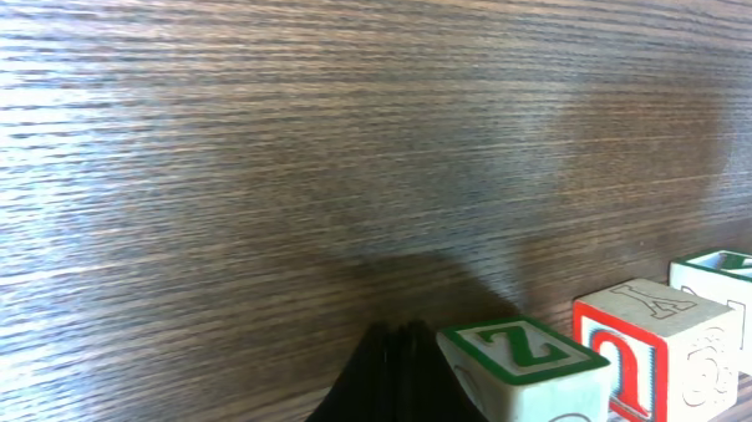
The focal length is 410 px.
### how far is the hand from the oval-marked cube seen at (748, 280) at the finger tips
11.2cm in a straight line.

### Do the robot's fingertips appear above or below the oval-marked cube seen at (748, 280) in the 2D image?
The robot's fingertips appear below the oval-marked cube seen at (748, 280) in the 2D image.

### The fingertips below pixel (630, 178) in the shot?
Yes.

